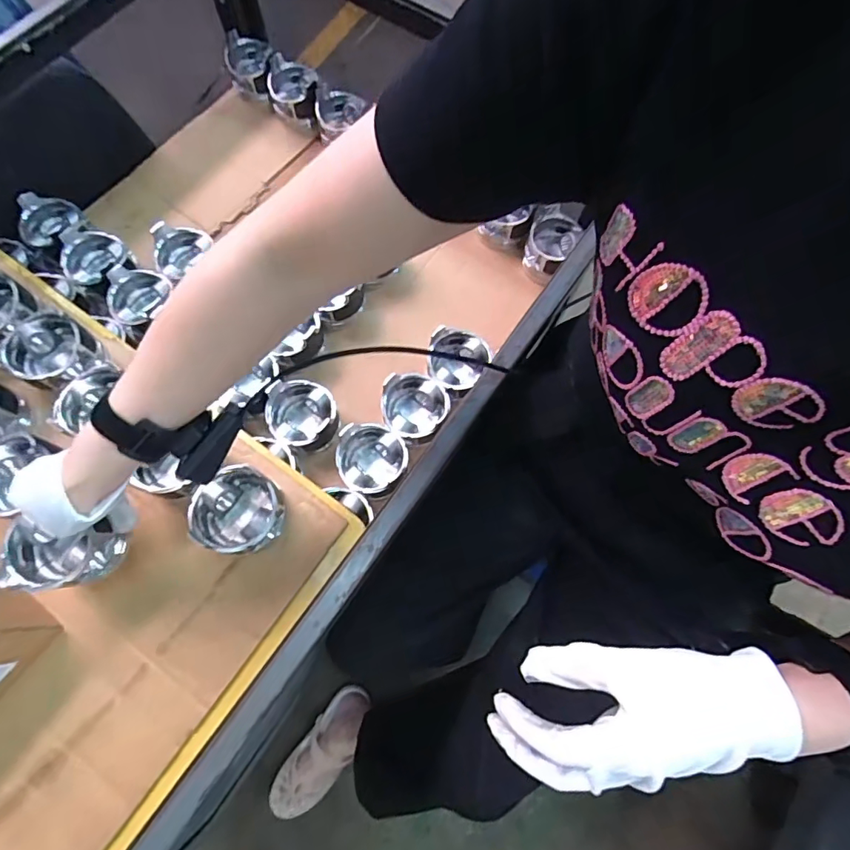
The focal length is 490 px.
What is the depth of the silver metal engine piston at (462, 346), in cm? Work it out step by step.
Opposite edges: (432, 335), (485, 370)
True size ≈ 8.6 cm
Size in pixels = sqrt((485 - 432)^2 + (370 - 335)^2) = 64 px
Distance = focal length * true size / size in pixels = 490 * 8.6 / 64 = 65.8 cm
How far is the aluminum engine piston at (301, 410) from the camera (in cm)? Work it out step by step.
Opposite edges: (264, 416), (339, 416)
True size ≈ 9.8 cm
Size in pixels = 339 - 264 = 75 px
Distance = focal length * true size / size in pixels = 490 * 9.8 / 75 = 64.0 cm
